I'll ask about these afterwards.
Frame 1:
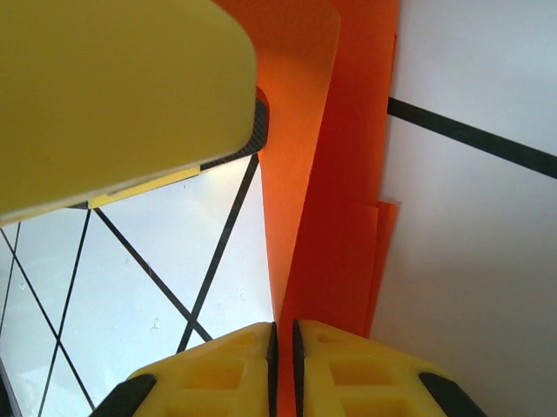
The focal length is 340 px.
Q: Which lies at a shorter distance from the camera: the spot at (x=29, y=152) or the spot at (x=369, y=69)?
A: The spot at (x=29, y=152).
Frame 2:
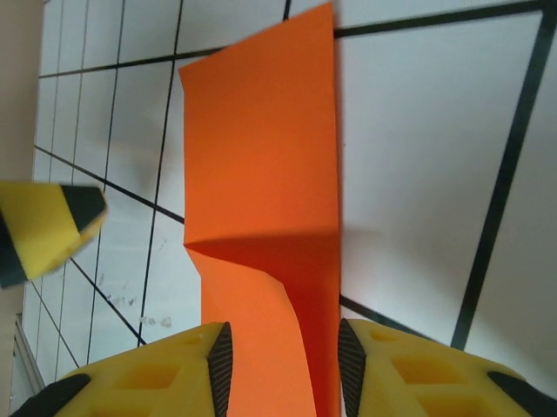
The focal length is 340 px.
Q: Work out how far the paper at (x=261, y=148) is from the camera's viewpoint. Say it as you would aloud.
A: Sixteen centimetres.
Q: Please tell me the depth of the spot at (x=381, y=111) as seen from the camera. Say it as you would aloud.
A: Twelve centimetres.
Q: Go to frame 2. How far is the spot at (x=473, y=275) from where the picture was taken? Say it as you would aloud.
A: Ten centimetres.
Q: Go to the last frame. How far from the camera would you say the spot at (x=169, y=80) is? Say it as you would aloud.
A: Twenty-three centimetres.
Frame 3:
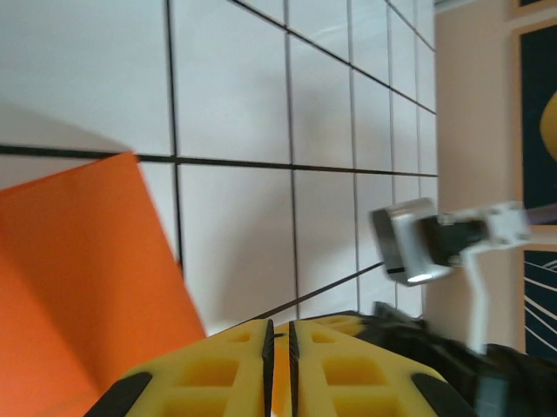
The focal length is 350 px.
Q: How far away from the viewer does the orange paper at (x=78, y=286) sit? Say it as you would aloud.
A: Fourteen centimetres.
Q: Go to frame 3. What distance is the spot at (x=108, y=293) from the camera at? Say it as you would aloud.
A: Fifteen centimetres.
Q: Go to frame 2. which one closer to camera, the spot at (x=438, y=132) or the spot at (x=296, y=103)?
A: The spot at (x=438, y=132).
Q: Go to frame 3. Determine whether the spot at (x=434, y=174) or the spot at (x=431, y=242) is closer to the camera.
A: The spot at (x=431, y=242).
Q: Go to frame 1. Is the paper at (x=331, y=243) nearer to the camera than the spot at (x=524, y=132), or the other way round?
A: The spot at (x=524, y=132).
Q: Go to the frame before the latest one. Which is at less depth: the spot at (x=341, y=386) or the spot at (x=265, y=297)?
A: The spot at (x=341, y=386).
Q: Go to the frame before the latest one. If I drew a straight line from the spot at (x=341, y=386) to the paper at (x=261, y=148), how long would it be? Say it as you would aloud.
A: Eleven centimetres.
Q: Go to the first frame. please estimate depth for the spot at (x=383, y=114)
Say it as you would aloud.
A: Nine centimetres.
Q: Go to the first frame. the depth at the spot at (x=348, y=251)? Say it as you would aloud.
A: Nine centimetres.
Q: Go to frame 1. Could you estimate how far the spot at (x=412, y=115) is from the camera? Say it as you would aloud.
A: Eight centimetres.
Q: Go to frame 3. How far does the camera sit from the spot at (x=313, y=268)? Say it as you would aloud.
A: Twenty-eight centimetres.
